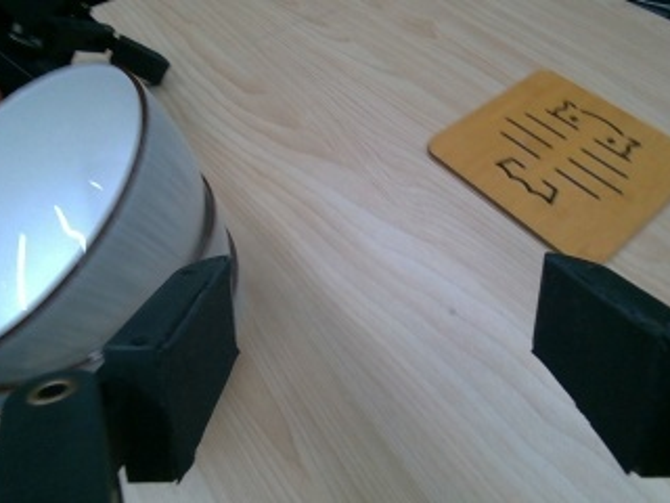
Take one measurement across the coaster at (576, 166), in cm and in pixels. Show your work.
True size: about 13.8 cm
Edge pixels: (492, 100), (650, 218)
Size in pixels = sqrt((650 - 492)^2 + (218 - 100)^2) = 197 px
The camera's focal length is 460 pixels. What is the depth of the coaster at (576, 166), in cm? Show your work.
Depth = focal length * true size / size in pixels = 460 * 13.8 / 197 = 32.2 cm
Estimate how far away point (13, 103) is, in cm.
18.0
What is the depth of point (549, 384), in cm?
23.4
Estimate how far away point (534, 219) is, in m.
0.286
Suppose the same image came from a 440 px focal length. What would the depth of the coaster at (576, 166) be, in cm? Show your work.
Depth = focal length * true size / size in pixels = 440 * 13.8 / 197 = 30.8 cm
